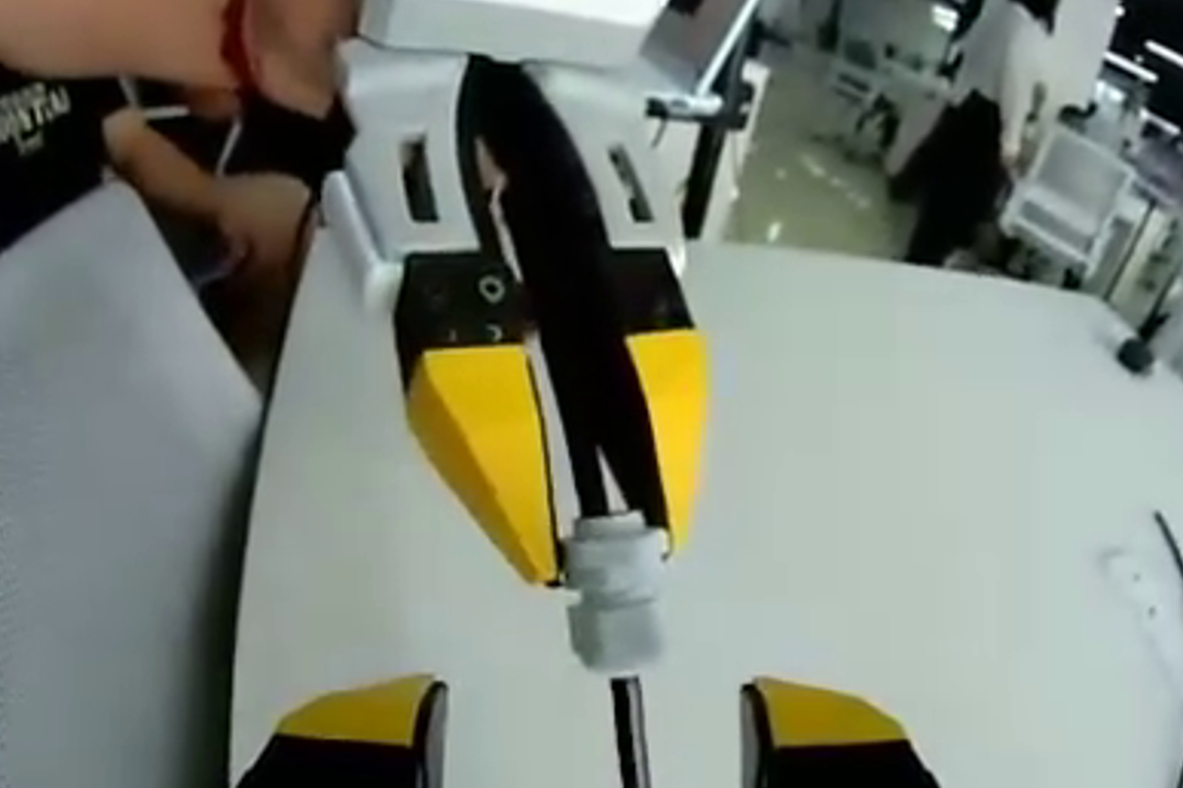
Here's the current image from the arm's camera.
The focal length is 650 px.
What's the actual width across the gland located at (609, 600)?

The width across the gland located at (609, 600) works out to 0.018 m.

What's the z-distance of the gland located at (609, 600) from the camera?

The gland located at (609, 600) appears at a camera distance of 0.119 m.

